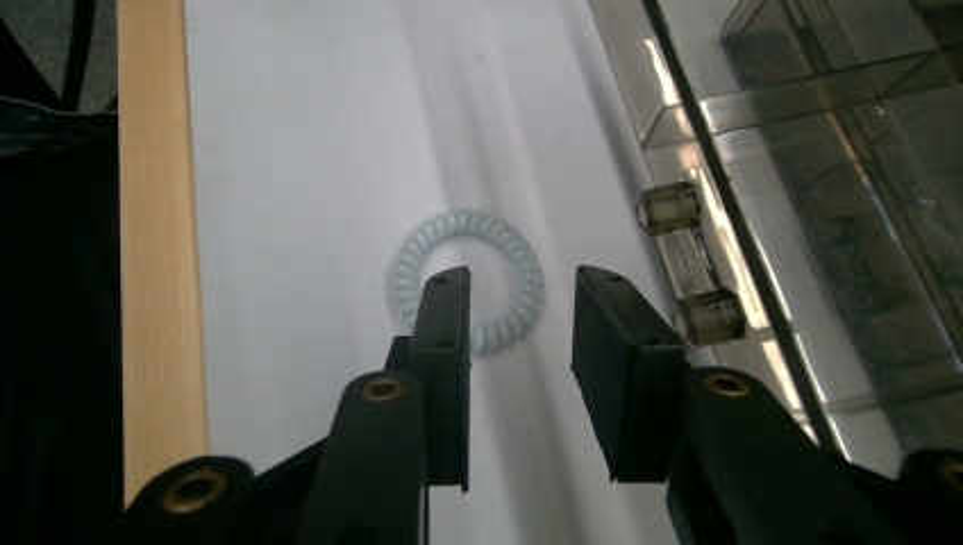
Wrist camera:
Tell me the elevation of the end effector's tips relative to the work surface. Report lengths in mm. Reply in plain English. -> The drop is 64 millimetres.
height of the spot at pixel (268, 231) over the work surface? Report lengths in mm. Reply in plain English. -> It's 0 millimetres up.
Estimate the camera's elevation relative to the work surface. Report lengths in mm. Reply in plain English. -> It's 173 millimetres up.
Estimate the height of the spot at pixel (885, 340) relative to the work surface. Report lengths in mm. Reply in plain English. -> Its height is 15 millimetres.
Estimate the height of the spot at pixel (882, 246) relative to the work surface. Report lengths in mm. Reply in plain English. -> It's 30 millimetres up.
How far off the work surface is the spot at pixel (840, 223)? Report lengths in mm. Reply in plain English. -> It's 23 millimetres up.
